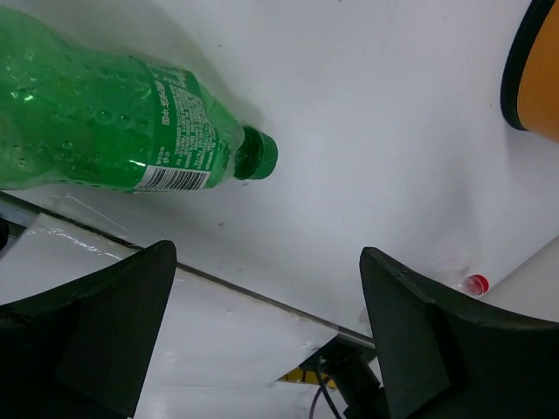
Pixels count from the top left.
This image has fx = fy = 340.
The spot at pixel (31, 256) or the spot at pixel (372, 215), farther from camera? Format: JSON
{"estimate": "spot at pixel (372, 215)"}
The spot at pixel (42, 203) or the spot at pixel (485, 173), farther from camera? Format: JSON
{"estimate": "spot at pixel (485, 173)"}
The spot at pixel (553, 154) or the spot at pixel (357, 355), farther from camera? Format: JSON
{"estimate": "spot at pixel (357, 355)"}
How far from the camera would you say the spot at pixel (439, 27) is in centimeters? Format: JSON
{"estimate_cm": 23.8}
